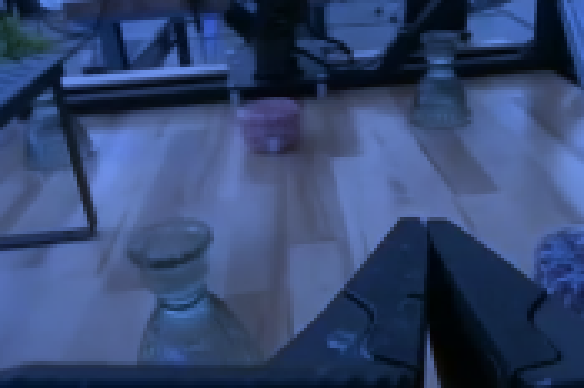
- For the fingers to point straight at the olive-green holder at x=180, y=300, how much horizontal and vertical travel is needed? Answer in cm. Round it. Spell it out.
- Left by ten centimetres; down by ten centimetres
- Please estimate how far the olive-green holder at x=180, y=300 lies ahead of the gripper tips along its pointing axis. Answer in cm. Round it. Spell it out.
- Fourteen centimetres
